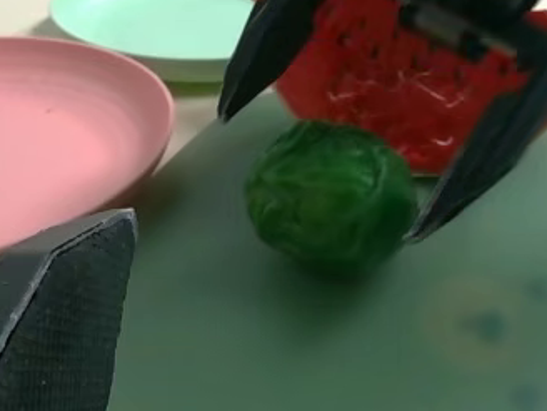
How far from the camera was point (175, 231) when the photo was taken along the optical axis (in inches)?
10.46

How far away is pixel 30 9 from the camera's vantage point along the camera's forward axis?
0.483 metres

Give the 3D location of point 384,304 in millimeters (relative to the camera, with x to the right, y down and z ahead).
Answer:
(39, 35, 231)

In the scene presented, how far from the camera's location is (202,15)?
47.6cm

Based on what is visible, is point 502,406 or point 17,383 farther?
point 502,406

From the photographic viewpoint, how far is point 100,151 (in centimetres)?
31.7

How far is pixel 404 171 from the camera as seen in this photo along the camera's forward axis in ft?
0.777

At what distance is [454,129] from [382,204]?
87 mm

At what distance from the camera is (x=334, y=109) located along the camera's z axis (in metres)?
0.313

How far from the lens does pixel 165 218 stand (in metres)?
0.274

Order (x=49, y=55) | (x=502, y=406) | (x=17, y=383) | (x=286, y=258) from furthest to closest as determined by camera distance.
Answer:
(x=49, y=55) > (x=286, y=258) > (x=502, y=406) > (x=17, y=383)

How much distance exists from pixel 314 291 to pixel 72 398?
163 mm

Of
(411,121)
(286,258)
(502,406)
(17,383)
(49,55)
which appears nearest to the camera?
(17,383)

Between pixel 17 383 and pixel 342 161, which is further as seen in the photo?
pixel 342 161

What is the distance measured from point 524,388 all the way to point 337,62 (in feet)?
0.546

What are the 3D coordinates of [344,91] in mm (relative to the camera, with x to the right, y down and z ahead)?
(34, -54, 309)

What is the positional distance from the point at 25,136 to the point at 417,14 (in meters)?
0.203

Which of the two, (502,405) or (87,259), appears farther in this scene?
(502,405)

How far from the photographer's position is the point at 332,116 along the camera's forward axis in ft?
1.032

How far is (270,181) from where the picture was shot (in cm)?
23.3

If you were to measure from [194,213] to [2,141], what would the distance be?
119 millimetres

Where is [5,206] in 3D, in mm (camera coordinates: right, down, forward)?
(-112, 0, 282)
